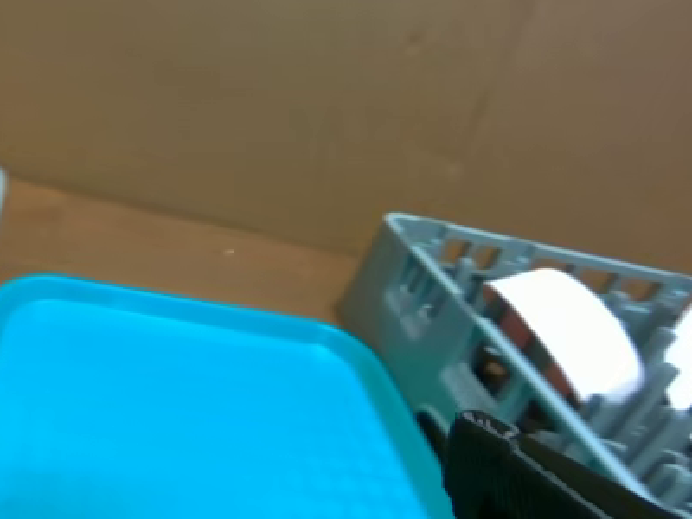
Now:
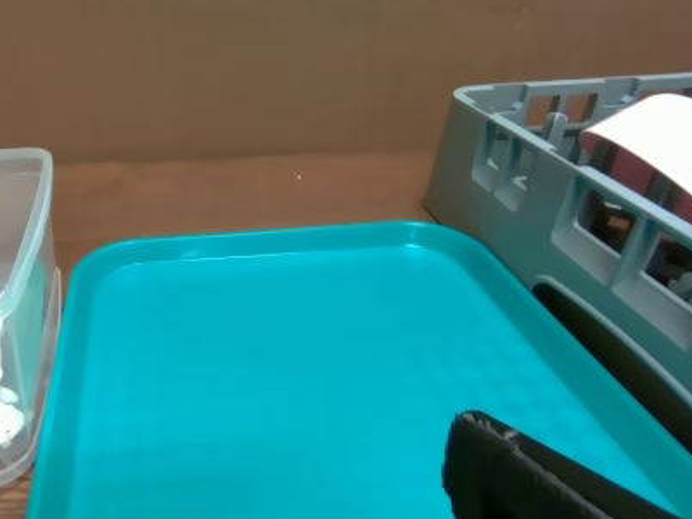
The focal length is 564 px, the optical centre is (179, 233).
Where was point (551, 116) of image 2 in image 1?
[461, 260]
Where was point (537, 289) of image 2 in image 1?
[419, 417]
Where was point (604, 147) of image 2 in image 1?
[499, 303]
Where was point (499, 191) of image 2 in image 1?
[405, 316]
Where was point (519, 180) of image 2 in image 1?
[425, 312]
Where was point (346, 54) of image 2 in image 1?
[299, 152]
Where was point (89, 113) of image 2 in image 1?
[44, 136]
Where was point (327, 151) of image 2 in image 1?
[261, 235]
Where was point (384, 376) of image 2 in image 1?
[270, 470]
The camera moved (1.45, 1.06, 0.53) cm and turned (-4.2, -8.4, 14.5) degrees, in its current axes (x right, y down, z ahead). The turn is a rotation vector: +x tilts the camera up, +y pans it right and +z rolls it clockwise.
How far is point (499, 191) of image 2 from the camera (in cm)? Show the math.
In image 1: (405, 316)
Lens distortion: small
With the camera's turn undone = (405, 316) rotated by (4.2, 8.4, -14.5) degrees = (515, 205)
Parallax in x = 515 - 499 = 16 px
Pixels from centre = 515 - 179 = 336 px
Depth = (focal length · move right - pixels from centre · move ahead) / parallax = (564 · 1.45 - 336 · 0.53) / 16 = (817.8 - 178.08) / 16 = 639.72 / 16 = 40.0 cm
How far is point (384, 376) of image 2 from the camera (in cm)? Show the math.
In image 1: (270, 470)
Lens distortion: small
With the camera's turn undone = (270, 470) rotated by (4.2, 8.4, -14.5) degrees = (406, 391)
Parallax in x = 406 - 384 = 22 px
Pixels from centre = 406 - 179 = 227 px
Depth = (focal length · move right - pixels from centre · move ahead) / parallax = (564 · 1.45 - 227 · 0.53) / 22 = (817.8 - 120.31) / 22 = 697.49 / 22 = 31.7 cm
